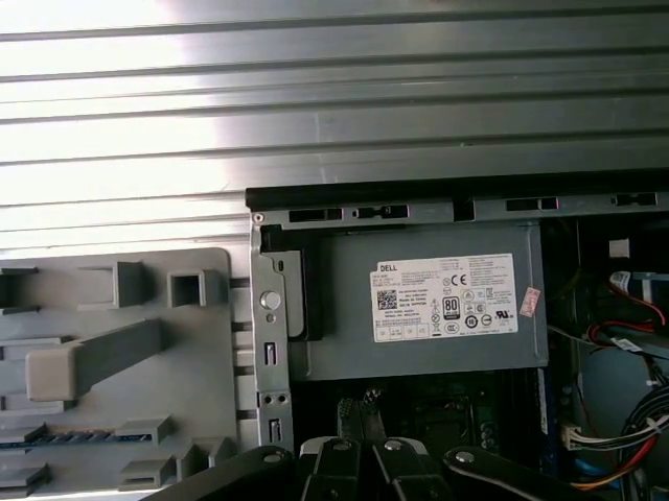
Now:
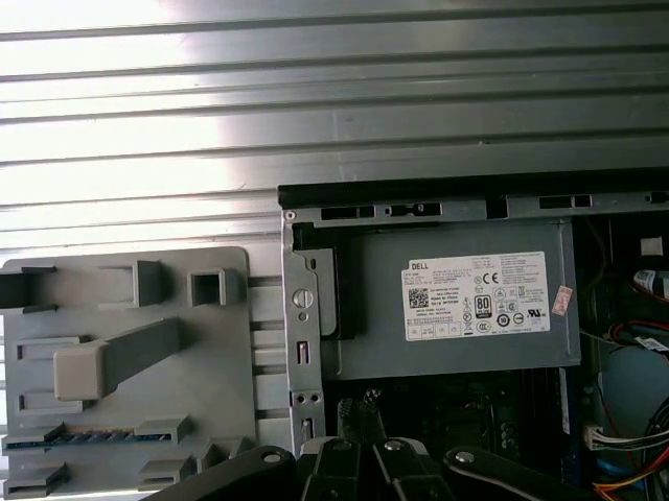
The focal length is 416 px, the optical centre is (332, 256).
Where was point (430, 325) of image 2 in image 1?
[398, 326]
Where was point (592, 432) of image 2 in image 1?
[569, 432]
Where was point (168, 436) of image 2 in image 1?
[149, 437]
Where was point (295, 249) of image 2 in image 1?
[262, 252]
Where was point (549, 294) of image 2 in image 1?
[517, 296]
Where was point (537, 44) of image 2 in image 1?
[518, 46]
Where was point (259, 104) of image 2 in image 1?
[241, 106]
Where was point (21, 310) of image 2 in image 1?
[2, 311]
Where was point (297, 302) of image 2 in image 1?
[264, 303]
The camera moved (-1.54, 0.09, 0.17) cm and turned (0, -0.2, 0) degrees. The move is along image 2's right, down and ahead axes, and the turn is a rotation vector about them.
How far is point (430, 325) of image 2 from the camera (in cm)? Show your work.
In image 1: (398, 326)
Lens distortion: small
Corrected for the turn = (398, 326) rotated by (0, 0.2, 0) degrees = (399, 326)
Shift in x = 399 − 430 = -31 px
Pixels from centre = 399 − 332 = 67 px
Depth = (focal length × move right − pixels from centre × move ahead) / shift = (416 × (-1.54) − 67 × 0.17) / (-31) = (-640.64 − 11.39) / (-31) = -652.03 / (-31) = 21.0 cm
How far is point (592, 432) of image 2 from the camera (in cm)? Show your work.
In image 1: (569, 432)
Lens distortion: small
Corrected for the turn = (569, 432) rotated by (0, 0.2, 0) degrees = (571, 432)
Shift in x = 571 − 592 = -21 px
Pixels from centre = 571 − 332 = 239 px
Depth = (focal length × move right − pixels from centre × move ahead) / shift = (416 × (-1.54) − 239 × 0.17) / (-21) = (-640.64 − 40.63) / (-21) = -681.27 / (-21) = 32.4 cm
